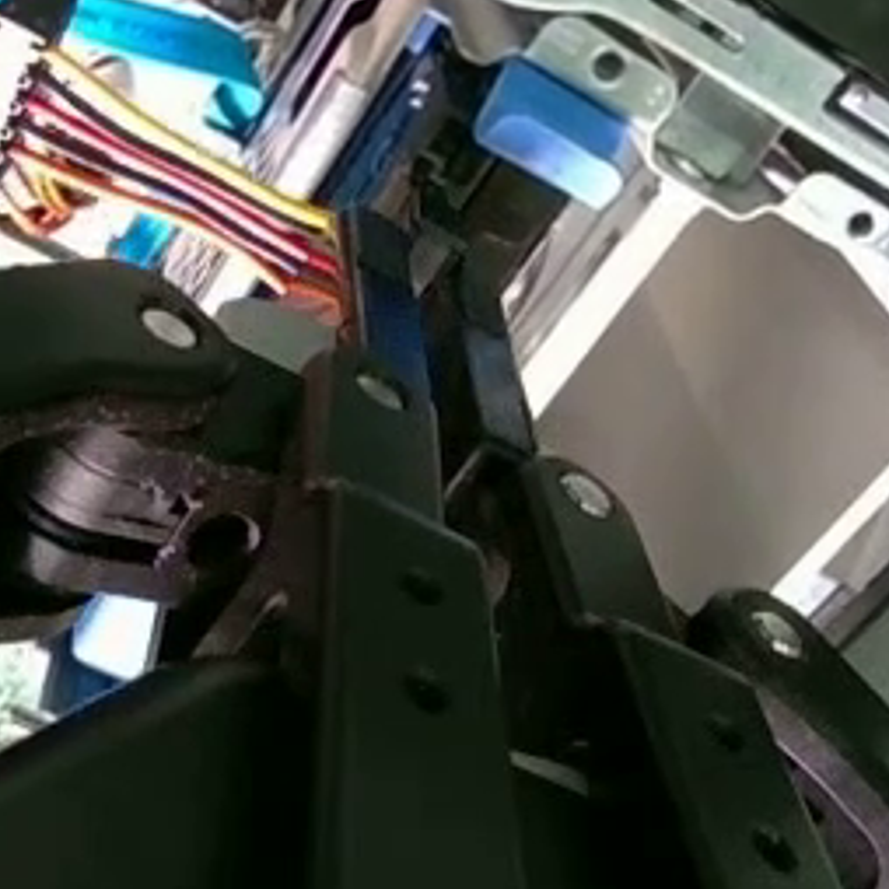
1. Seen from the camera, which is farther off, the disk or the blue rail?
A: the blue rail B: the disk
B
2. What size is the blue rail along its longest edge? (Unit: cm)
1.7cm
